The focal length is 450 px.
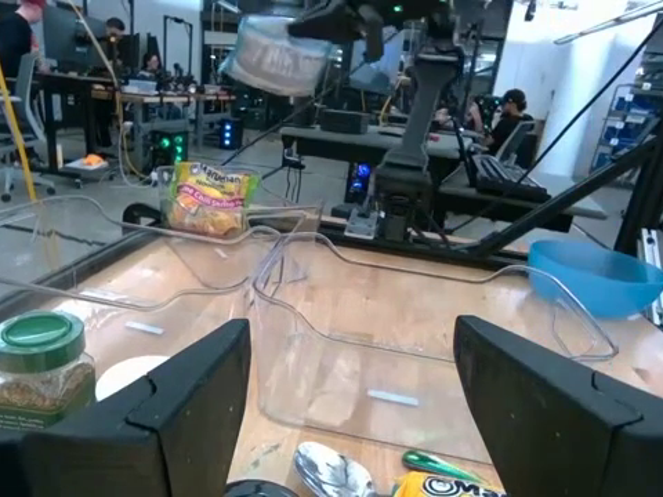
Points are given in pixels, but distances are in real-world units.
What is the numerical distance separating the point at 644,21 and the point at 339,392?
429.6cm

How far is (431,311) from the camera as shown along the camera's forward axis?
22.18 inches

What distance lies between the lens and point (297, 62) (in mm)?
590

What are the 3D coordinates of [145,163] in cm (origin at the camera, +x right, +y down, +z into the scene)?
(-197.0, -89.9, 463.1)

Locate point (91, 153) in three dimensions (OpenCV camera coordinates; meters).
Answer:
(-2.401, -0.948, 4.339)

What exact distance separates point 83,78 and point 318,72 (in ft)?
13.647

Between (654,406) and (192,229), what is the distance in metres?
0.643

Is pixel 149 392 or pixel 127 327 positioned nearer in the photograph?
pixel 149 392

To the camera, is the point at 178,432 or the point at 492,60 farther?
the point at 492,60

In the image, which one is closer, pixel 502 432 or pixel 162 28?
pixel 502 432

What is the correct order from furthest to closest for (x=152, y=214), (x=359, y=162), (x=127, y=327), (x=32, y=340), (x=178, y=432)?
1. (x=359, y=162)
2. (x=152, y=214)
3. (x=127, y=327)
4. (x=32, y=340)
5. (x=178, y=432)

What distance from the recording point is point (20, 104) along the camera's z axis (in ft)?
11.060

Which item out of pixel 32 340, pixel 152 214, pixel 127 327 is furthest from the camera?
pixel 152 214

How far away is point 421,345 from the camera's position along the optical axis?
18.96 inches

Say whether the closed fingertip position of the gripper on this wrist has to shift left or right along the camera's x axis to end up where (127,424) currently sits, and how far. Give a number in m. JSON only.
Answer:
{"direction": "left", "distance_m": 0.031}

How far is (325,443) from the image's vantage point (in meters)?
0.325

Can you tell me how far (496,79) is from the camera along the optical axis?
392.2 cm

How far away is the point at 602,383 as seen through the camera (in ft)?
0.235

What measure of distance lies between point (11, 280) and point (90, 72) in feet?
14.558

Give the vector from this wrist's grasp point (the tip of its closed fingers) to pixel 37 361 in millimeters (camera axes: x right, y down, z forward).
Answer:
(-153, 37, 107)

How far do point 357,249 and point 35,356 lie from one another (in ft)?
1.877

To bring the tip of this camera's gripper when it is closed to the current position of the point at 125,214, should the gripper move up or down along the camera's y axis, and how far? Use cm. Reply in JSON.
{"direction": "up", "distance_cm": 7.6}

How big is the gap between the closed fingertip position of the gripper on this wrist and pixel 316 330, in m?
0.370

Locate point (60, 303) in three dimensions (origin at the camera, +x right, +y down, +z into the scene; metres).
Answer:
(-0.290, 0.058, 0.459)

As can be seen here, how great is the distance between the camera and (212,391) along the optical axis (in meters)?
0.076

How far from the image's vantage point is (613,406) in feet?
0.212

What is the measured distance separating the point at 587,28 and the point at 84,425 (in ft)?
14.775
